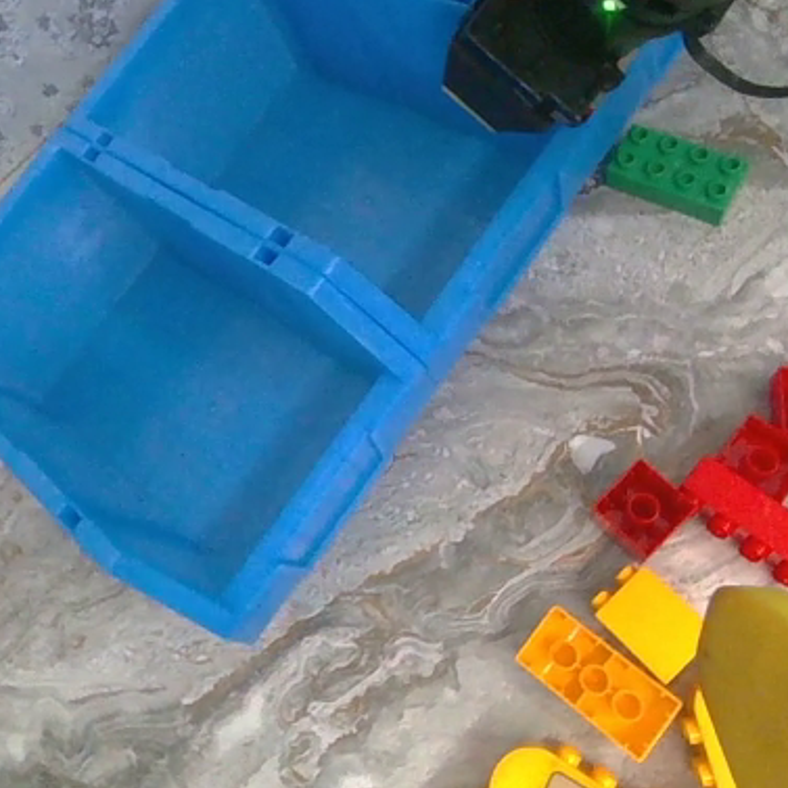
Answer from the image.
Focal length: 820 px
In the camera's view, shifting the gripper which way, right or left, would narrow the sideways gap to the orange lego at (632, 709)? Format: JSON
Answer:
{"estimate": "right"}
Where should a robot be, left or right of the orange lego at (632, 709), to push it away from the side edge of the picture it's nearest? Format: JSON
Answer:
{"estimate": "right"}
